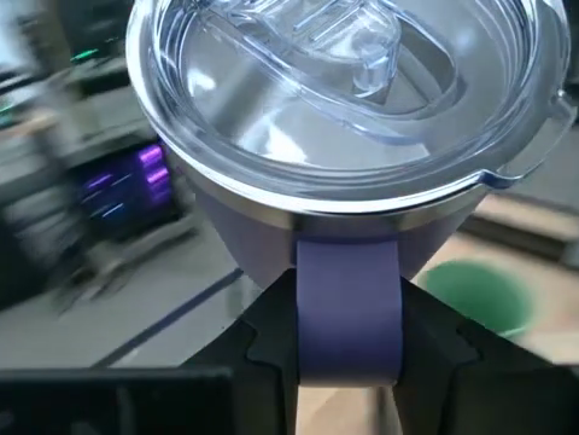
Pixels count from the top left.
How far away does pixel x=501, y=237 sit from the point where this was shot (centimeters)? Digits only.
76.5
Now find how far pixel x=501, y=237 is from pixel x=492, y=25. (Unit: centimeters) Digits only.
77.0
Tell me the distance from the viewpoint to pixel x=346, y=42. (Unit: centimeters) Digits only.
10.0
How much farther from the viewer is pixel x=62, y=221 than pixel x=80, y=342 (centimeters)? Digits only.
35.3
